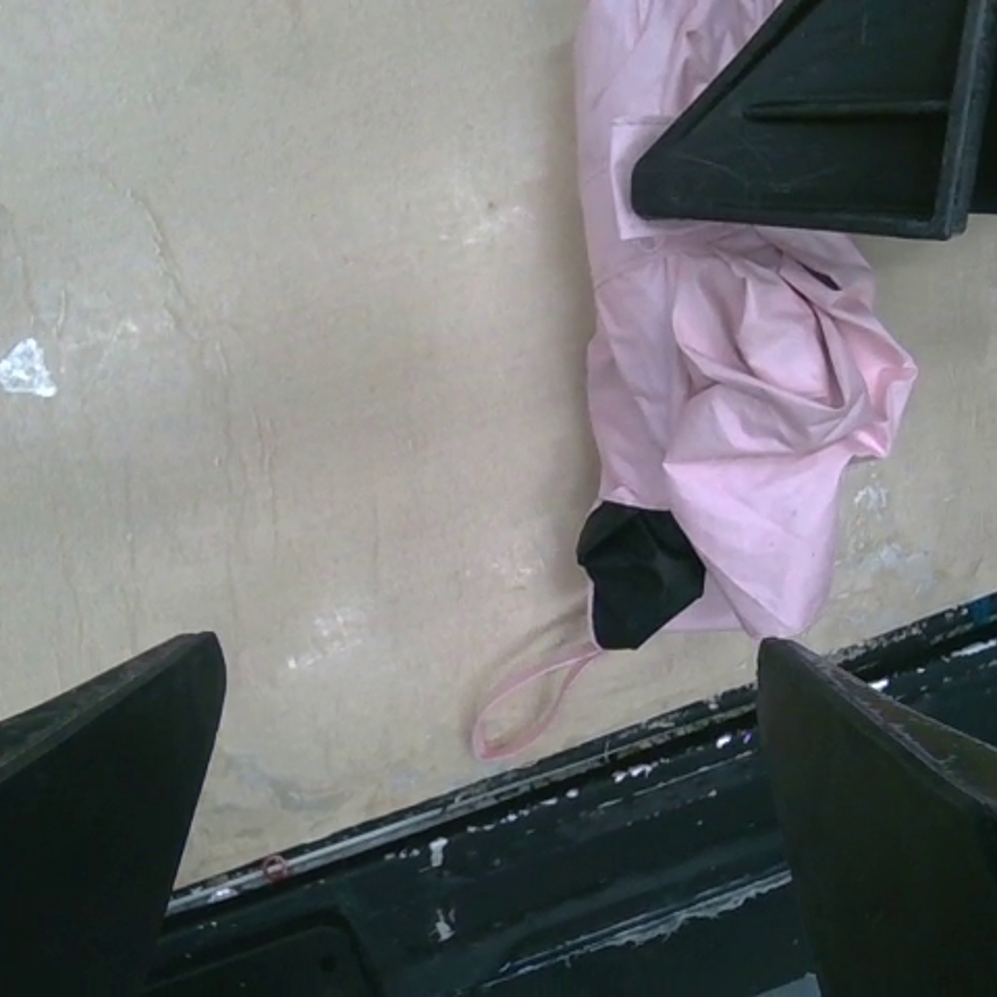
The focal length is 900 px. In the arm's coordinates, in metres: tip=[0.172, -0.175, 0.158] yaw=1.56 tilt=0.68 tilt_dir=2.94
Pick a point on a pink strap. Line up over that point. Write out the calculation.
Pink strap: pixel (541, 674)
Where the gripper would land: (434, 496)
Gap right in the picture ≈ 0.037 m
Gap up in the picture ≈ -0.065 m
Picture right, in the arm's axes = (cos(yaw), sin(yaw)) = (cos(1.56), sin(1.56)) = (0.011, 1.000)
Picture up, in the arm's axes = (-sin(yaw), cos(yaw)) = (-1.000, 0.011)
Move = gap right * picture right + gap up * picture up = 0.037 * (0.011, 1.000) + (-0.065) * (-1.000, 0.011) = (0.065, 0.036) m
Goal = tip + move = (0.172, -0.175) + (0.065, 0.036) = (0.237, -0.139) m
Length of the move = sqrt(0.065^2 + 0.036^2) = 0.074 m
Already lined up (within 0.02 m)? 0.074 >= 0.02, so no
